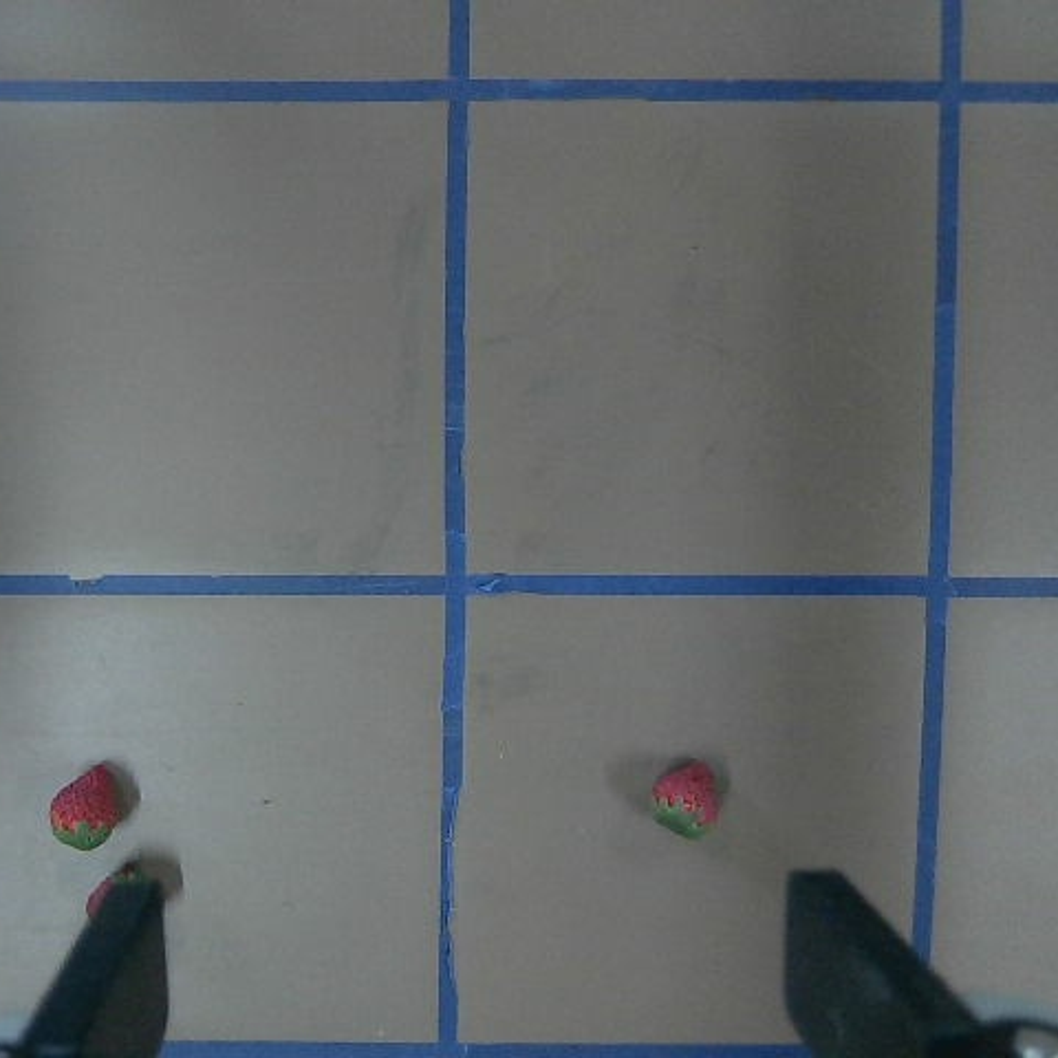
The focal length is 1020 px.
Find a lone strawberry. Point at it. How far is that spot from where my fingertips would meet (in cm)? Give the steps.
Where the fingertips would meet: pixel (468, 901), depth ≈ 16.0 cm
Lone strawberry: pixel (686, 799), depth ≈ 47.6 cm
Forward = object depth − fingertip depth = 47.6 − 16.0 = 31.6 cm
Right of the fingertips ≈ 12.5 cm
Down from the fingertips ≈ 6.6 cm
Distance = √(forward² + right² + down²) = √(31.6² + 12.5² + 6.6²) = 34.6 cm
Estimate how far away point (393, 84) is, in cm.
48.5
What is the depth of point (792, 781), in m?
0.503
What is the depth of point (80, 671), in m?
0.502
